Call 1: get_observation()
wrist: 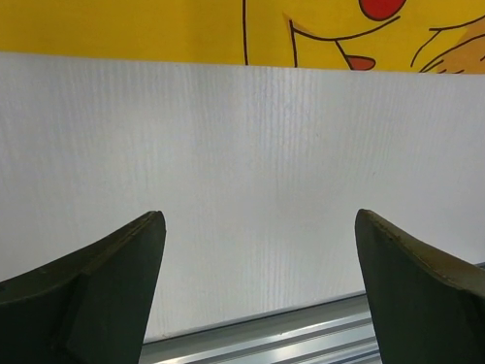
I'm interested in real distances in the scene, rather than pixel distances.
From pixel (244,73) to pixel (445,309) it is 19 centimetres.
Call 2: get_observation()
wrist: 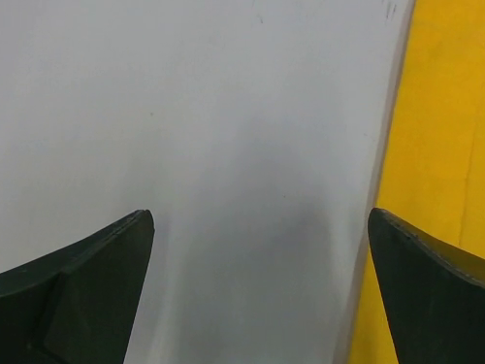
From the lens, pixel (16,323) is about 7 centimetres away.
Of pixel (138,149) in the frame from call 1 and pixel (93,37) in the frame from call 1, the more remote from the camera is pixel (138,149) in the frame from call 1.
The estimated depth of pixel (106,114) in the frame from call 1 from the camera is 22 centimetres.
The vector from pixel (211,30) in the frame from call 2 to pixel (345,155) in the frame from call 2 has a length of 11 centimetres.
